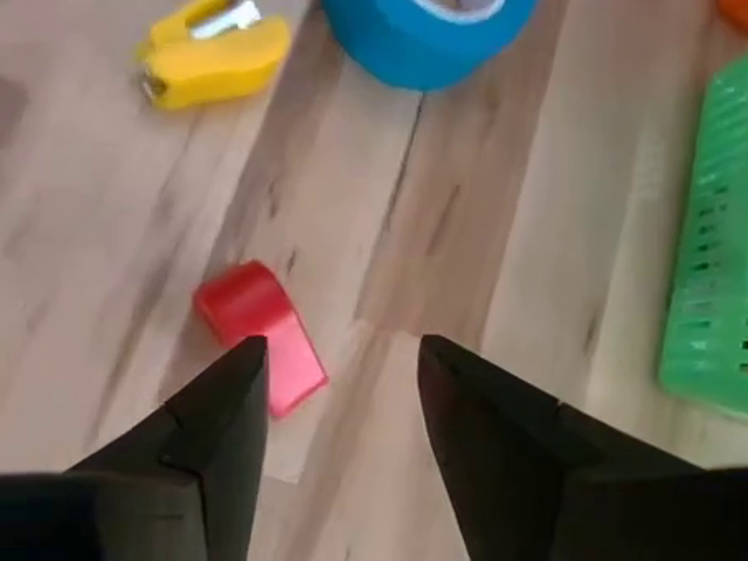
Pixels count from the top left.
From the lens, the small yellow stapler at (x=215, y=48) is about 135 mm away.
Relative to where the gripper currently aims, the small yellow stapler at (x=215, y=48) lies 33 mm to the left and 59 mm up.
